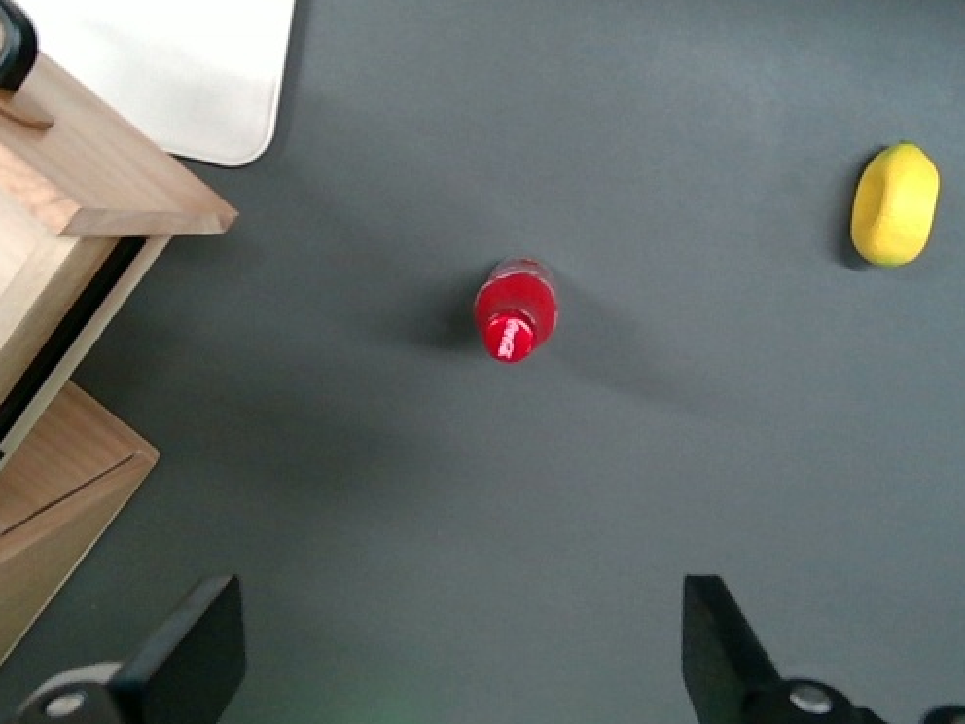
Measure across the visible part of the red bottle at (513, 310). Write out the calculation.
True span ~ 5.2 cm
Edge pixels: (475, 310), (557, 310)
Span in pixels = 557 - 475 = 82 px
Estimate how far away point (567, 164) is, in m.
0.564
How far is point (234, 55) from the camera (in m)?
0.561
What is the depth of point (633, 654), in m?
0.642
